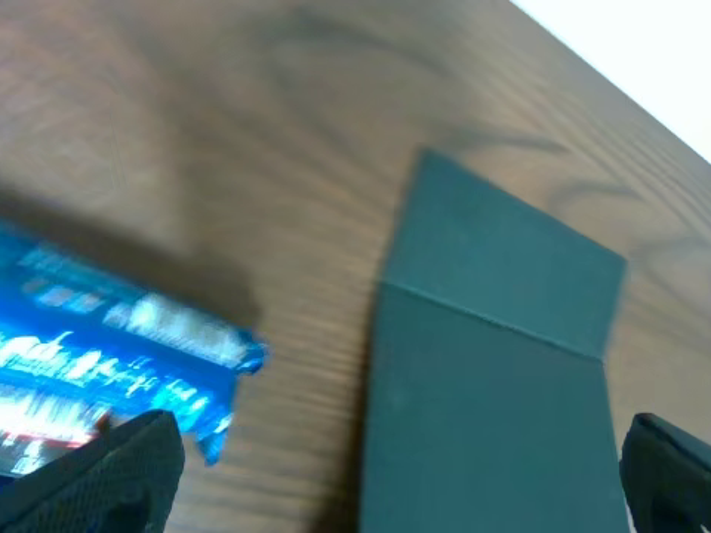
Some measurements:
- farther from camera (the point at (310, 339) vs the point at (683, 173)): The point at (683, 173).
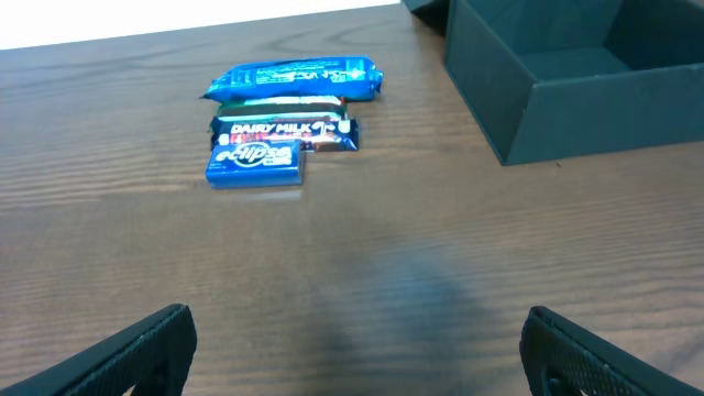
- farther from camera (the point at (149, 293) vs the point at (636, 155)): The point at (636, 155).
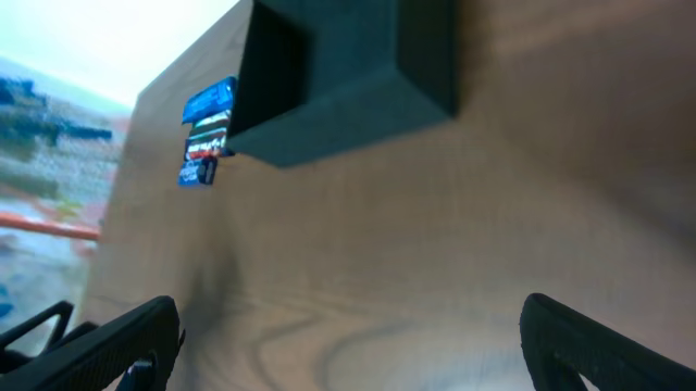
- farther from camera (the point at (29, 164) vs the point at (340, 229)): The point at (29, 164).
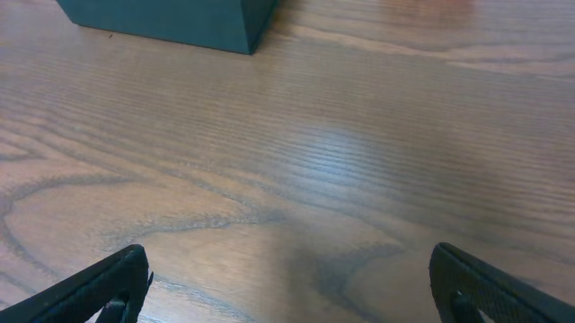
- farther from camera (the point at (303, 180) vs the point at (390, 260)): The point at (303, 180).
